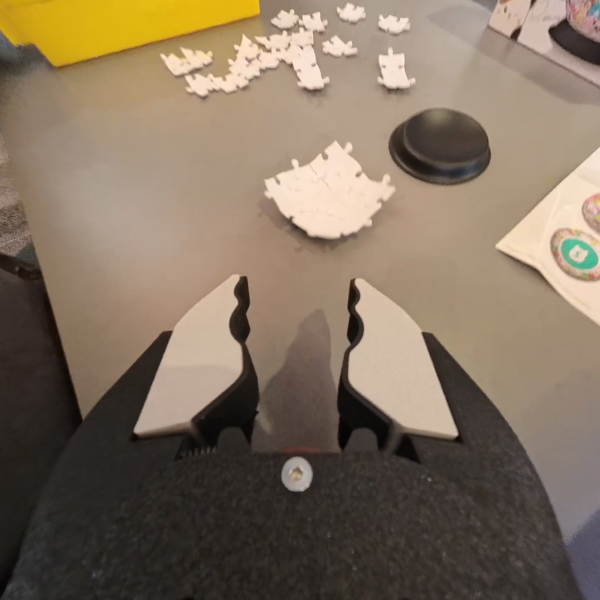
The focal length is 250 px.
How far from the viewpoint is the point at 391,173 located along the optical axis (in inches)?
9.06

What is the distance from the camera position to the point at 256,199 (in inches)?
8.81

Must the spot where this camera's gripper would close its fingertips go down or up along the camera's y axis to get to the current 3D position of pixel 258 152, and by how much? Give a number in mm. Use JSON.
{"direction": "up", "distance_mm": 133}

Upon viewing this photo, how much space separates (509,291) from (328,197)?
0.16 meters

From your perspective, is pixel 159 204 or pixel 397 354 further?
pixel 159 204

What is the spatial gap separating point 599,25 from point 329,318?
39.0 centimetres

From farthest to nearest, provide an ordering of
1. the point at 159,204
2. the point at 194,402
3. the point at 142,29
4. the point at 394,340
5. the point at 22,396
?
the point at 142,29
the point at 159,204
the point at 22,396
the point at 394,340
the point at 194,402

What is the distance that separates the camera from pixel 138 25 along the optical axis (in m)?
0.30

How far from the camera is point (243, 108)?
268mm

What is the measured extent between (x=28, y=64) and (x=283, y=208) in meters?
0.40

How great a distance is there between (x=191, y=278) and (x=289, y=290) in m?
0.08

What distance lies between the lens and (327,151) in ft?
0.71

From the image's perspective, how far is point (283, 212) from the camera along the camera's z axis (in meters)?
0.20

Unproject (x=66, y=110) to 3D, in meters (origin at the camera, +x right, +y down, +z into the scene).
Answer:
(-0.256, -0.207, 0.275)

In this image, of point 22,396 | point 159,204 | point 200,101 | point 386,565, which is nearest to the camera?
point 386,565

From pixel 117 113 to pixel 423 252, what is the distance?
1.127 feet

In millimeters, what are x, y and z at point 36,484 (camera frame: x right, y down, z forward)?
(-151, 105, 144)

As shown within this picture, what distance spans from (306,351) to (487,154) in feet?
0.78

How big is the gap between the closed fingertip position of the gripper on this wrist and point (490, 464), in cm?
10.8

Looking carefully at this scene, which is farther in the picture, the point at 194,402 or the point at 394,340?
the point at 394,340

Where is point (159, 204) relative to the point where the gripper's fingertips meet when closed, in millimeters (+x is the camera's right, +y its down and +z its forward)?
(-125, -75, 82)

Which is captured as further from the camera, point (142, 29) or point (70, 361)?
point (142, 29)

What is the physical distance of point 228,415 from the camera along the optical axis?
6.7cm

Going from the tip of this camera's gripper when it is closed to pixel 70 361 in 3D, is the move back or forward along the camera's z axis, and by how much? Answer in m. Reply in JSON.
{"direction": "forward", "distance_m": 0.033}

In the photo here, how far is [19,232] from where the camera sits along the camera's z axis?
3.447 ft

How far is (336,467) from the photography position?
50mm

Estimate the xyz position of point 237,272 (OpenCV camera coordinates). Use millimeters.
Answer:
(-49, -22, 198)
